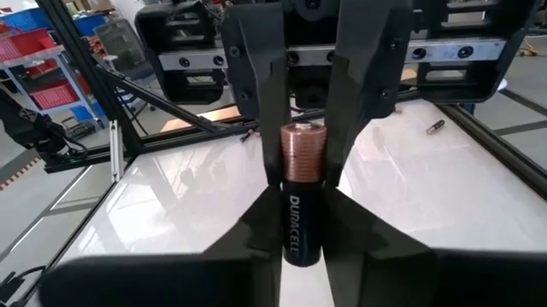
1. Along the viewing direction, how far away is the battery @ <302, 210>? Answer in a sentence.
The estimated depth of the battery @ <302, 210> from the camera is 9.0 cm.
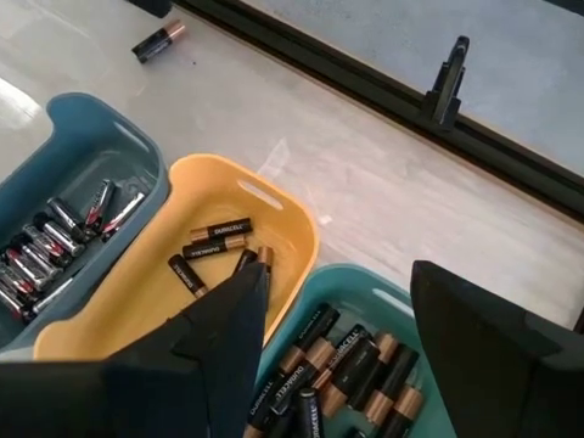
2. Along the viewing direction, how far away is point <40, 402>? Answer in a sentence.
The estimated depth of point <40, 402> from the camera is 3.5 cm.
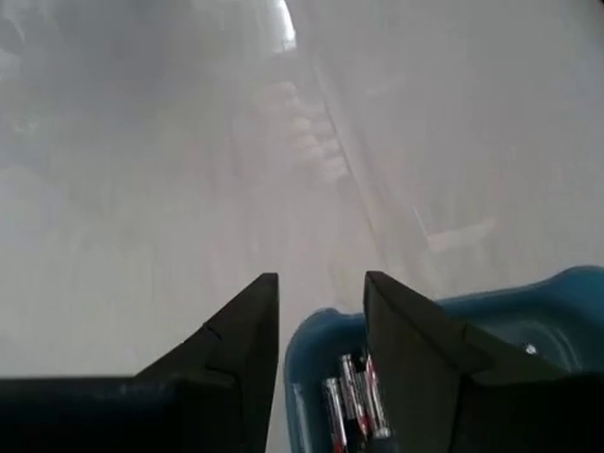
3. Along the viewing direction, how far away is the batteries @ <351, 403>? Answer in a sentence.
The estimated depth of the batteries @ <351, 403> from the camera is 20.9 cm.
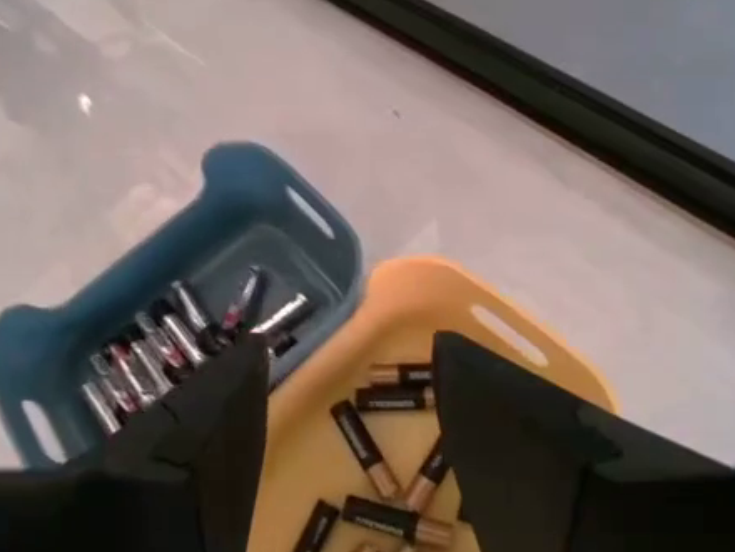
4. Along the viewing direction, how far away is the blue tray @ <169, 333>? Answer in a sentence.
The estimated depth of the blue tray @ <169, 333> from the camera is 26.1 cm.
